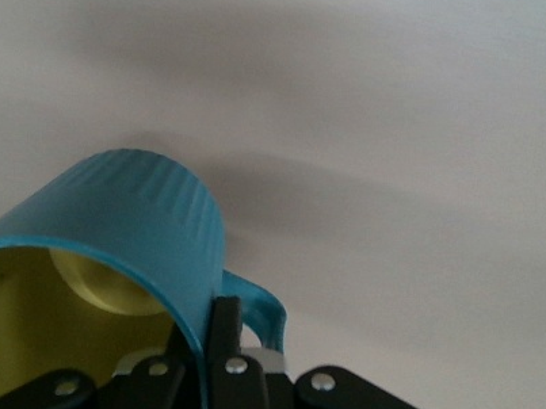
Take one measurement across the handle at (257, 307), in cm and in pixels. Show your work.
True span ≈ 3.0 cm
Opposite edges: (228, 271), (282, 337)
Span in pixels = √((282 − 228)² + (337 − 271)²) = 85 px
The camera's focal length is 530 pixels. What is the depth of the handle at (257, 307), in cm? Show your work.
Distance from the camera = focal length × true span / span in pixels = 530 × 3.0 / 85 = 18.7 cm
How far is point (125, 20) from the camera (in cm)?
23.2
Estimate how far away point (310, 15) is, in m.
0.220
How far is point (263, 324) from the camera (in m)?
0.187
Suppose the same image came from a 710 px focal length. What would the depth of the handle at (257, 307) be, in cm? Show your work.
Distance from the camera = focal length × true span / span in pixels = 710 × 3.0 / 85 = 25.1 cm
